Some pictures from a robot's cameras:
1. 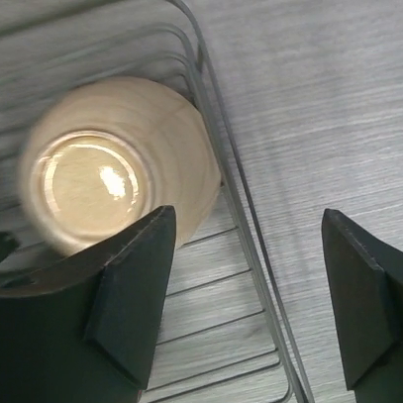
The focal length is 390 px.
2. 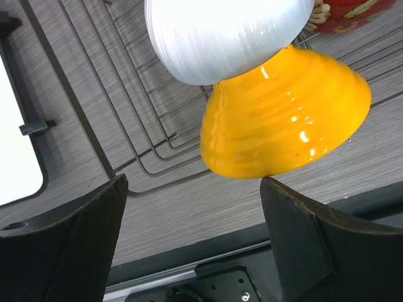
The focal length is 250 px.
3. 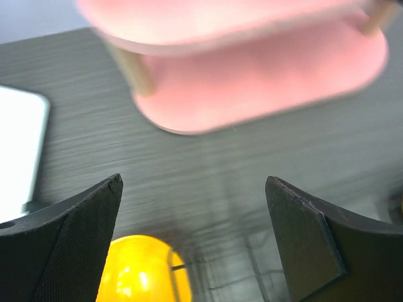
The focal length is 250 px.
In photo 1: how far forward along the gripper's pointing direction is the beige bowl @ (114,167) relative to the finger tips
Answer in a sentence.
The forward offset of the beige bowl @ (114,167) from the gripper's fingertips along the tool axis is 3.5 centimeters.
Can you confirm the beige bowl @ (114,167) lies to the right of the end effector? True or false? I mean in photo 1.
False
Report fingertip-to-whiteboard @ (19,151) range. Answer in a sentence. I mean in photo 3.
The gap between the jaw tips and the whiteboard @ (19,151) is about 32.3 centimeters.
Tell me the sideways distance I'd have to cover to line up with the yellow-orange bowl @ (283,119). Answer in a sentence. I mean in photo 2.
Compared with the fingertips, the yellow-orange bowl @ (283,119) sits off to the side by 4.9 centimeters right.
